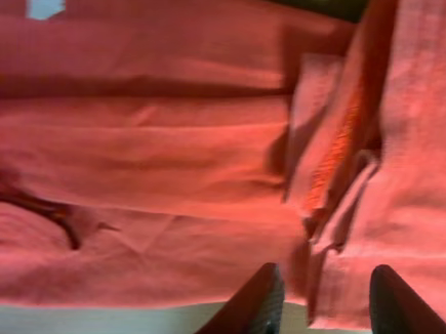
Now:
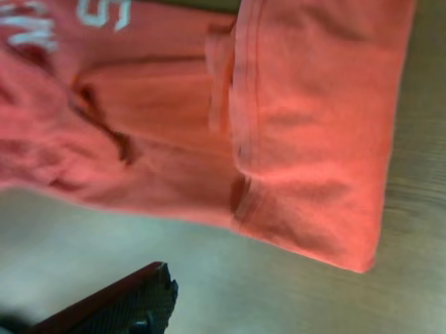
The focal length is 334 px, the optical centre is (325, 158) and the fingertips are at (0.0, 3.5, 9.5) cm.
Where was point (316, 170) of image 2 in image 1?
out of view
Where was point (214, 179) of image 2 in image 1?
[260, 254]
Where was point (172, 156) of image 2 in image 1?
[175, 228]
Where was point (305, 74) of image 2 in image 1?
out of view
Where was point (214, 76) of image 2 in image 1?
[316, 131]
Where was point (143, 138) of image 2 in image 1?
[111, 208]
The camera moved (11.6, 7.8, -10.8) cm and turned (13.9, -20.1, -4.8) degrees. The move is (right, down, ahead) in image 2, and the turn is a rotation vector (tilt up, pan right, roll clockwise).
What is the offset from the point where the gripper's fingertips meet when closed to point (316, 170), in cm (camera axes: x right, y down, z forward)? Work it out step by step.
Match in image 1: out of view, so can't triangulate
Depth by eye ≈ 23.9 cm
Right of the camera = (x - centre x) × depth / focal length = (316 - 325) × 23.9 / 334 = -0.6 cm
Down from the camera = (y - centre y) × depth / focal length = (170 - 158) × 23.9 / 334 = 0.9 cm
From the fingertips = (right, down, depth) - fingertips = (-0.6, 0.9, 23.9) - (0.0, 3.5, 9.5) = (-0.6, -2.6, 14.4) cm
Between the fingers? no
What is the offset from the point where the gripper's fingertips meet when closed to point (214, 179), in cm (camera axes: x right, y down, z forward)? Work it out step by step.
Match in image 1: (260, 254)
Lens distortion: small
Without the rotation = (260, 254) rotated by (-13.9, 20.1, 4.8) degrees = (366, 348)
Disparity in y = 348 - 179 = 169 px
Pixels from centre = 348 - 158 = 190 px
Depth = (focal length × move down - pixels from centre × move ahead) / disparity = (334 × 7.8 - 190 × (-10.8)) / 169 = (2605.2 - (-2052)) / 169 = 4657.2 / 169 = 27.6 cm
Right of the camera = (x - centre x) × depth / focal length = (214 - 325) × 27.6 / 334 = -9.2 cm
Down from the camera = (y - centre y) × depth / focal length = (179 - 158) × 27.6 / 334 = 1.7 cm
From the fingertips = (right, down, depth) - fingertips = (-9.2, 1.7, 27.6) - (0.0, 3.5, 9.5) = (-9.2, -1.8, 18.1) cm
Between the fingers? no
